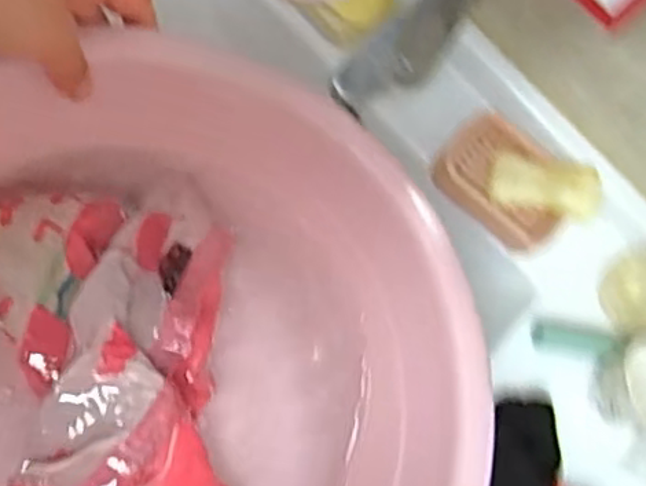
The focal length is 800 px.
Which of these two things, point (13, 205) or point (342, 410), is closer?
point (13, 205)

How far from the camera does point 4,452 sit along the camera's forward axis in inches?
18.84

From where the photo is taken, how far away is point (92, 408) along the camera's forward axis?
0.48 m

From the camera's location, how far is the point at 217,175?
0.52 meters

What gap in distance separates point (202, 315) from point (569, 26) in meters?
0.39

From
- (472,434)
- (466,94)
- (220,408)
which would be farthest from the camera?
(466,94)

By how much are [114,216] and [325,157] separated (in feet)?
0.46

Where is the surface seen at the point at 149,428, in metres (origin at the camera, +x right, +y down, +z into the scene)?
(-0.106, 0.112, 0.487)

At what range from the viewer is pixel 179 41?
1.494ft

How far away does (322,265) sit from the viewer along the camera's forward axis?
54.3cm

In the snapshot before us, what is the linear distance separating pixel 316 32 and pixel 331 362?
1.058 ft

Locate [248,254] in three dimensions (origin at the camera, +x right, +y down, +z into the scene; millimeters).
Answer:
(-52, 8, 555)

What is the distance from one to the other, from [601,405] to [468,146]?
248mm

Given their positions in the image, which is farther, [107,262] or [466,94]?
[466,94]

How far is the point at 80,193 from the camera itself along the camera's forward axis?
50.1 centimetres

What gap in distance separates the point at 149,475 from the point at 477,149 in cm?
40.0

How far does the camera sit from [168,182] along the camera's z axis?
531 millimetres

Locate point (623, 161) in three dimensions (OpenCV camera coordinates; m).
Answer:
(0.269, -0.073, 0.715)

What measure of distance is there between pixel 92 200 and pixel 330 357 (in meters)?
0.19

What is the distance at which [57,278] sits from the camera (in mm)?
479

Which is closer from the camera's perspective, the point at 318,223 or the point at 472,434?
the point at 472,434

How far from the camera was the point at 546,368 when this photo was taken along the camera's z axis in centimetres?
69.6

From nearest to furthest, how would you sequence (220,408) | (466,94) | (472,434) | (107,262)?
(472,434) → (107,262) → (220,408) → (466,94)
